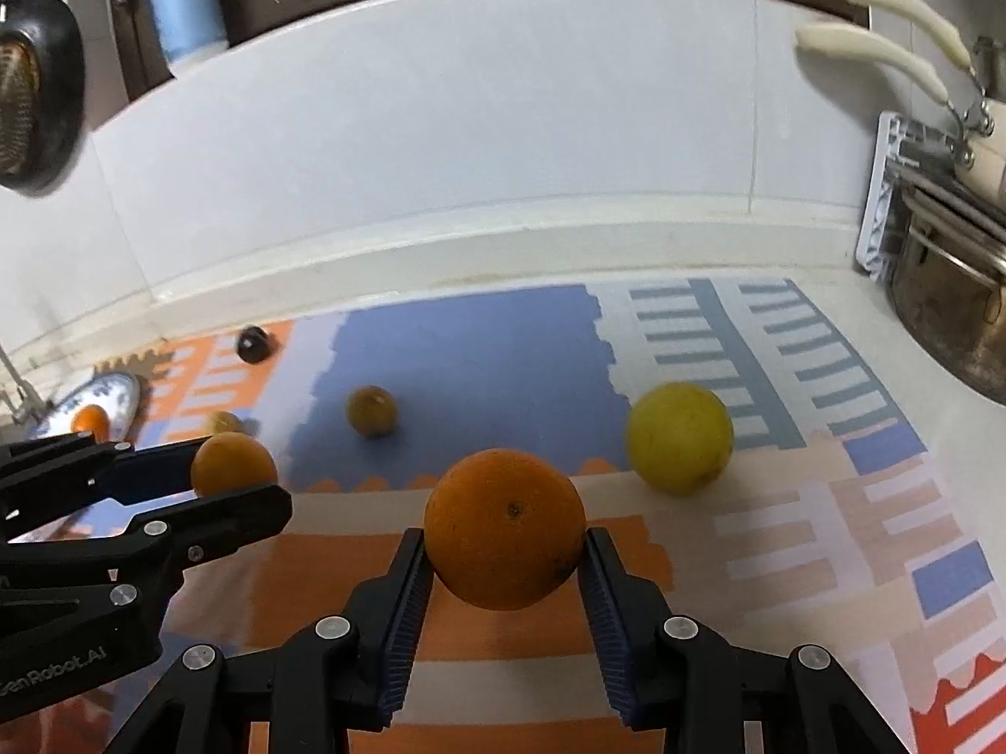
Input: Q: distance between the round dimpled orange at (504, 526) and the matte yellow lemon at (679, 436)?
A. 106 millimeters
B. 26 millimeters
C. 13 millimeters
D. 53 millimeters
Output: A
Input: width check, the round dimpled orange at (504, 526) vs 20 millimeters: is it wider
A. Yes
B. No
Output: A
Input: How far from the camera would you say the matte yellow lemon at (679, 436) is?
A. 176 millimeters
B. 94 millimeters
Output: A
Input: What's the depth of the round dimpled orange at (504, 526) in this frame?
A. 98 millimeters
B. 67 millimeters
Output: A
